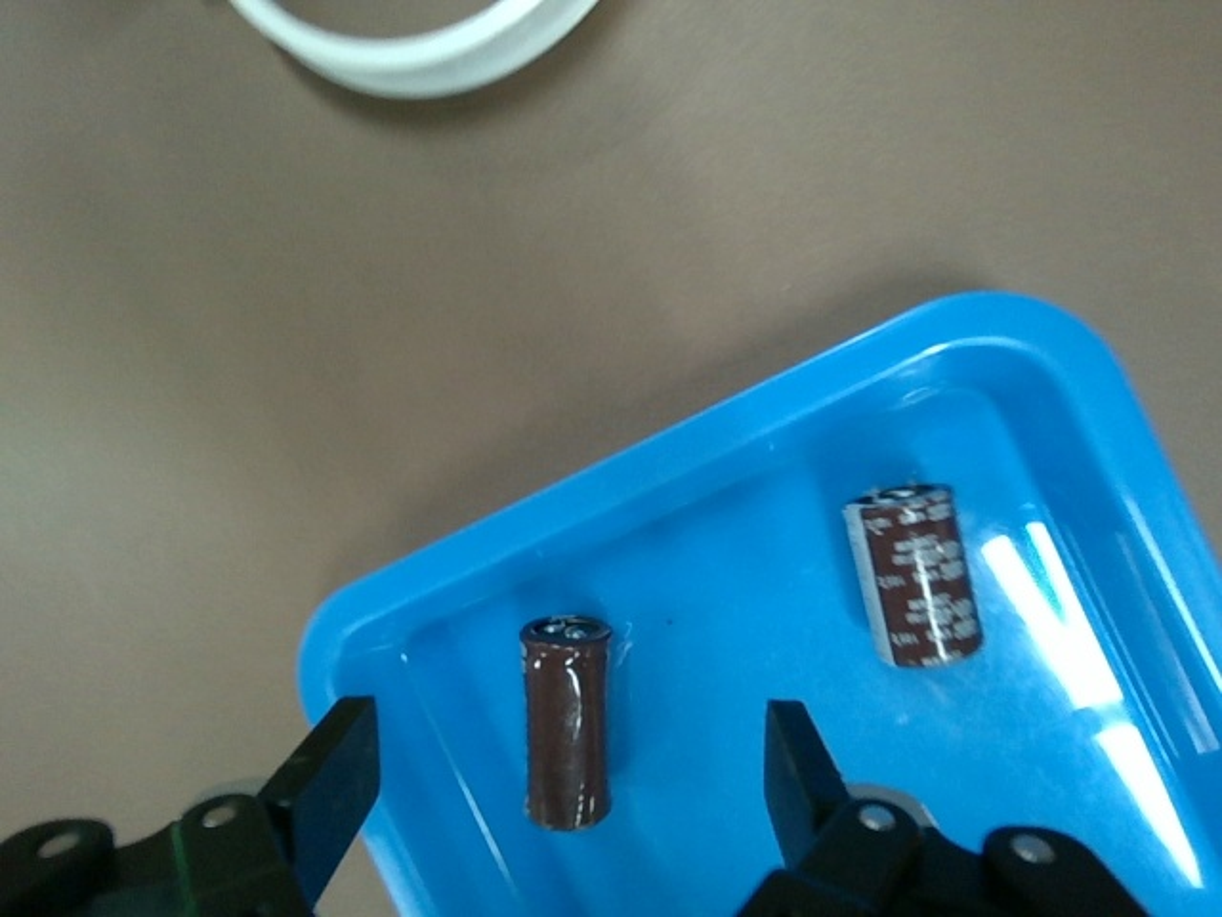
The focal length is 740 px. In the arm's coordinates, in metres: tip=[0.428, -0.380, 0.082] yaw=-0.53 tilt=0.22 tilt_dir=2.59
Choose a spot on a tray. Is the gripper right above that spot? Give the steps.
Tray: pixel (701, 539)
Where the gripper would land: (641, 634)
Error right in the picture ≈ 0.020 m
Error up in the picture ≈ 0.033 m
Picture right, in the arm's axes = (cos(yaw), sin(yaw)) = (cos(-0.53), sin(-0.53)) = (0.863, -0.506)
Picture up, in the arm's axes = (-sin(yaw), cos(yaw)) = (0.506, 0.863)
Move = error right · picture right + error up · picture up = 0.020 · (0.863, -0.506) + 0.033 · (0.506, 0.863) = (0.034, 0.018) m
Goal = tip + move = (0.428, -0.380) + (0.034, 0.018) = (0.462, -0.362) m
Distance to move = √(0.034² + 0.018²) = 0.038 m
Lined up (within 0.02 m)? 0.038 ≥ 0.02, so no
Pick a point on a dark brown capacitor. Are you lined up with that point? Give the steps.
Dark brown capacitor: pixel (562, 648)
Where the gripper would land: (641, 634)
Error right in the picture ≈ -0.020 m
Error up in the picture ≈ 0.004 m
Picture right, in the arm's axes = (cos(yaw), sin(yaw)) = (cos(-0.53), sin(-0.53)) = (0.863, -0.506)
Picture up, in the arm's axes = (-sin(yaw), cos(yaw)) = (0.506, 0.863)
Move = error right · picture right + error up · picture up = -0.020 · (0.863, -0.506) + 0.004 · (0.506, 0.863) = (-0.015, 0.014) m
Goal = tip + move = (0.428, -0.380) + (-0.015, 0.014) = (0.413, -0.366) m
Distance to move = √((-0.015)² + 0.014²) = 0.021 m
Lined up (within 0.02 m)? 0.021 ≥ 0.02, so no
